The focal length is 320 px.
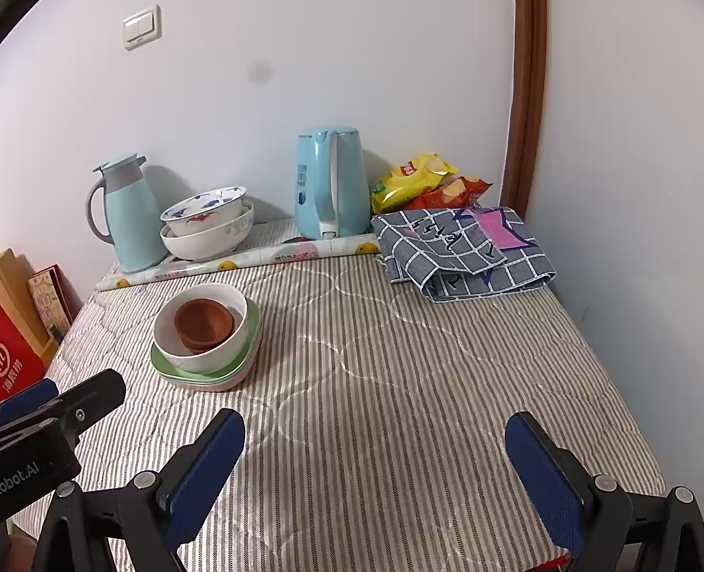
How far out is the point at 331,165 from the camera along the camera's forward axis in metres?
0.47

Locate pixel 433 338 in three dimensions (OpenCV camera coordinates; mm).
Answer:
(104, 66, 398)

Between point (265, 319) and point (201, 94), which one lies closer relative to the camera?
point (265, 319)

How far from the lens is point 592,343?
0.49 m

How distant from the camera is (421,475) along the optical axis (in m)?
0.26

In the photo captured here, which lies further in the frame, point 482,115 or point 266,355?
point 482,115

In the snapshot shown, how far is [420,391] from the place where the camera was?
337mm

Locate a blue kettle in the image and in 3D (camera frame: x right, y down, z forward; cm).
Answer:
(330, 185), at (-3.4, -15.5, 48.1)

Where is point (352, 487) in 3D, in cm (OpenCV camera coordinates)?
(-0.3, 18.3, 25.5)

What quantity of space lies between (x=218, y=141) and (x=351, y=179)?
31.3 centimetres

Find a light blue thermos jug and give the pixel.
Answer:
(128, 216)

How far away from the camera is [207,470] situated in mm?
78

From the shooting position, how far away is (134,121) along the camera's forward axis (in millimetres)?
530

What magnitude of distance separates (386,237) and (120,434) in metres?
0.47

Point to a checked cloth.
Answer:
(464, 253)

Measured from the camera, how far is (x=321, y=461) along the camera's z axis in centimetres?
27.7

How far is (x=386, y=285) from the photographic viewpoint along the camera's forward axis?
492 millimetres

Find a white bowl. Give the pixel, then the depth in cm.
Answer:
(164, 336), 33.5 cm

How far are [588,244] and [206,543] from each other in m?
0.72

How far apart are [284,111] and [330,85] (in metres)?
0.11

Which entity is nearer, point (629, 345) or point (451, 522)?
point (451, 522)
